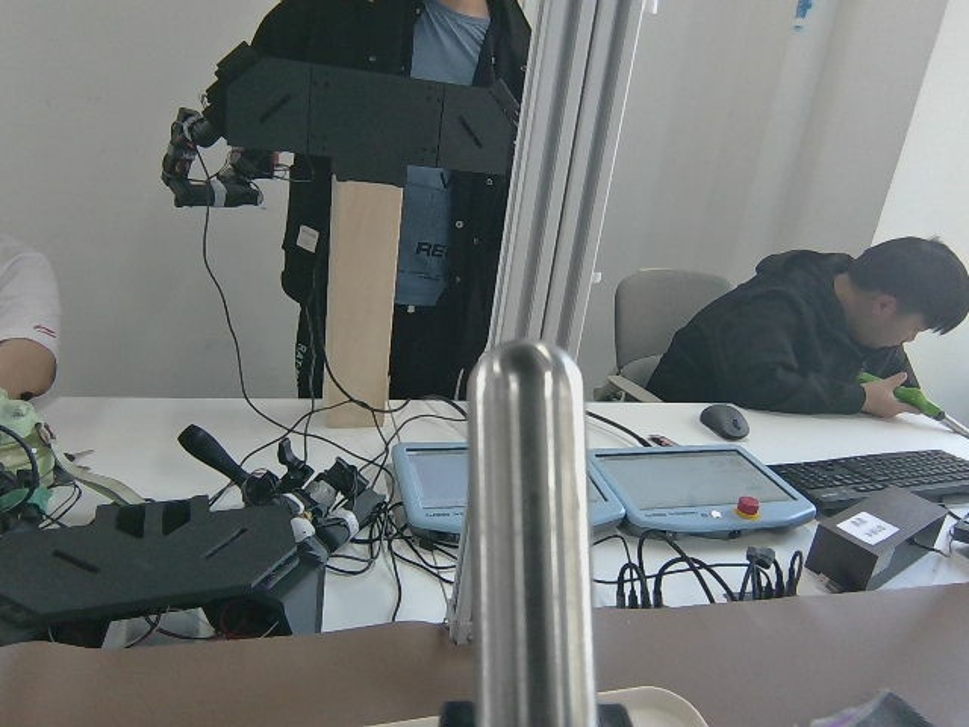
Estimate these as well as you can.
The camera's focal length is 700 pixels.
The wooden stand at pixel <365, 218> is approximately 9.9 centimeters in width.
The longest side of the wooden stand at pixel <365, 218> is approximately 39.0 centimeters.
